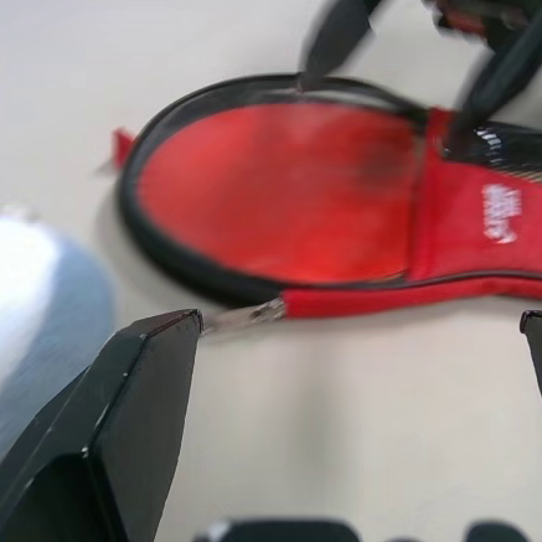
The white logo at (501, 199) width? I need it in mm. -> 17mm
